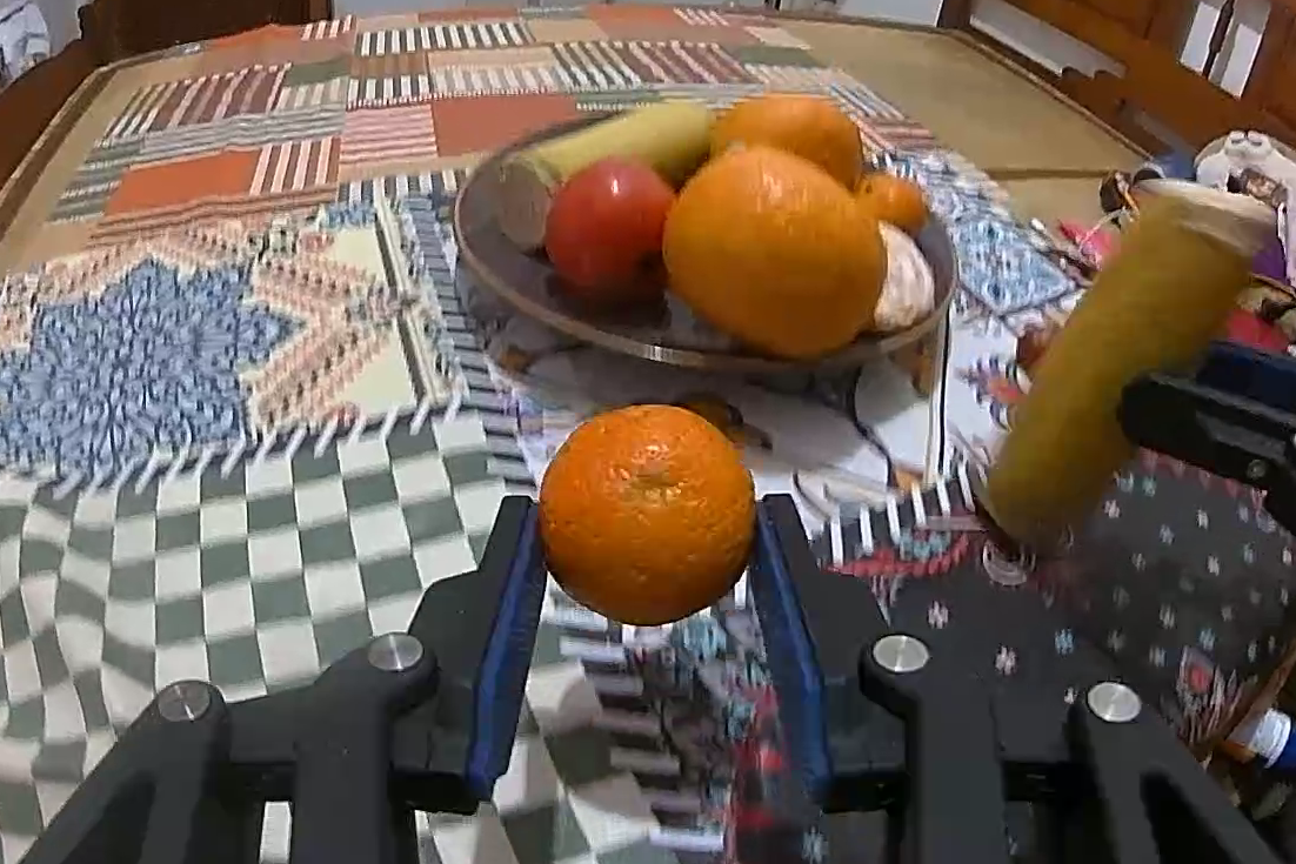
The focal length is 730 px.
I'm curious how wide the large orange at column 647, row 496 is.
About 3.4 cm
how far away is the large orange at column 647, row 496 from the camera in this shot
About 10.6 cm
